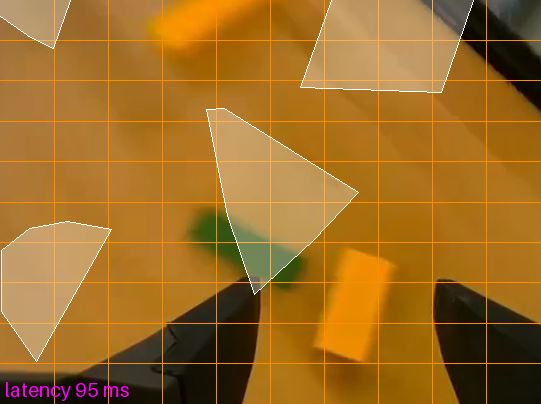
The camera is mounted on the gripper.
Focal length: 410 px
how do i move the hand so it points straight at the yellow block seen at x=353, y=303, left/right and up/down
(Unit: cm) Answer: right 1.6 centimeters, then down 7.8 centimeters
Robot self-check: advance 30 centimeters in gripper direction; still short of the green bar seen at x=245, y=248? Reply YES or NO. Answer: NO
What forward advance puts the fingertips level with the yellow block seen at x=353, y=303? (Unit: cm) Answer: around 12.7 centimeters
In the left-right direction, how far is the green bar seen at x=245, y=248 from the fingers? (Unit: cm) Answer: left 5.7 centimeters
